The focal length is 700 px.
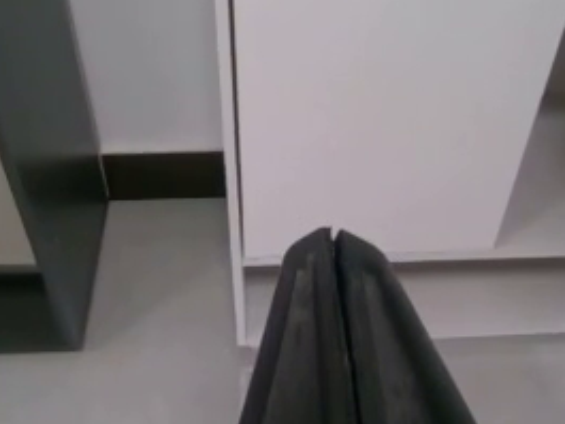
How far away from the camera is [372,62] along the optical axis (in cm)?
60.0

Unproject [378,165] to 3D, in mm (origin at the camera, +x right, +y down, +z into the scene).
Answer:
(90, -43, 667)

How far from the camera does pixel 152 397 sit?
78.9 centimetres

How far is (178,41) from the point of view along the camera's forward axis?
901mm

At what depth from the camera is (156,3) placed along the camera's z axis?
34.13 inches

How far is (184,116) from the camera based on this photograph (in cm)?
97.0

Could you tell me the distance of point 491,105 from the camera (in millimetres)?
634

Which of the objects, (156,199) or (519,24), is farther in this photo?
(156,199)

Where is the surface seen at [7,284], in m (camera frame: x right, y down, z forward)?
(-0.340, 0.090, 0.856)

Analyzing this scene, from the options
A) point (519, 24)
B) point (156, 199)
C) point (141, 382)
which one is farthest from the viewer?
point (156, 199)

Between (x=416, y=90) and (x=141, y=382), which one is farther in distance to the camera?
(x=141, y=382)

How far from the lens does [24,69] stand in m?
0.69

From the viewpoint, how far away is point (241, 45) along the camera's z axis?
22.94 inches

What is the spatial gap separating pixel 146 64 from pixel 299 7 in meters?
0.40

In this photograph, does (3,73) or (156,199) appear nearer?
(3,73)

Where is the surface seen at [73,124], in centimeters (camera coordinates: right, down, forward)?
(-25.4, -10.5, 86.3)

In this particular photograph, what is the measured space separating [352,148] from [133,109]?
0.41 metres

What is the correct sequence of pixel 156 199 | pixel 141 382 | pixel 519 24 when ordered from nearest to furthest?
pixel 519 24 → pixel 141 382 → pixel 156 199

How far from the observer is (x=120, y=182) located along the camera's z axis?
3.354 feet

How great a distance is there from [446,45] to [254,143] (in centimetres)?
18.4

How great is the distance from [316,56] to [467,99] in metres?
0.14

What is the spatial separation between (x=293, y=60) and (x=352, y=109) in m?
0.07

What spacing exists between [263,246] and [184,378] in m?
0.20
